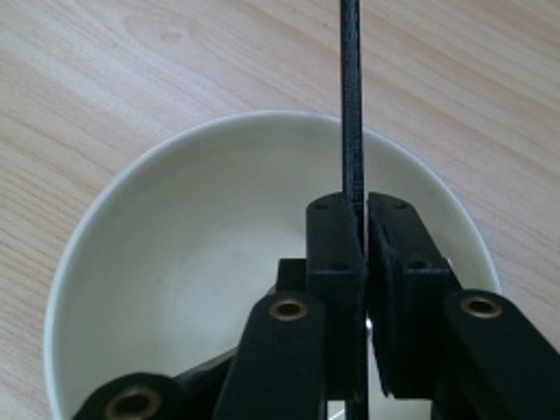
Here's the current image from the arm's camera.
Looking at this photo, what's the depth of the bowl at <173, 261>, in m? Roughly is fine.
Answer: Around 0.18 meters.
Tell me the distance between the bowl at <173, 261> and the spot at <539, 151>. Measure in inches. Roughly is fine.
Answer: Around 7 inches.
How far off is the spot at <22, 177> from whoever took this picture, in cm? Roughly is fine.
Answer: Around 20 centimeters.
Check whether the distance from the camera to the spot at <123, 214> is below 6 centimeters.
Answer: No.
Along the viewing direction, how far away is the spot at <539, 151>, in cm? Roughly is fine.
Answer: Around 23 centimeters.
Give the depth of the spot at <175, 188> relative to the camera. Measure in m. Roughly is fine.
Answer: Around 0.15 meters.
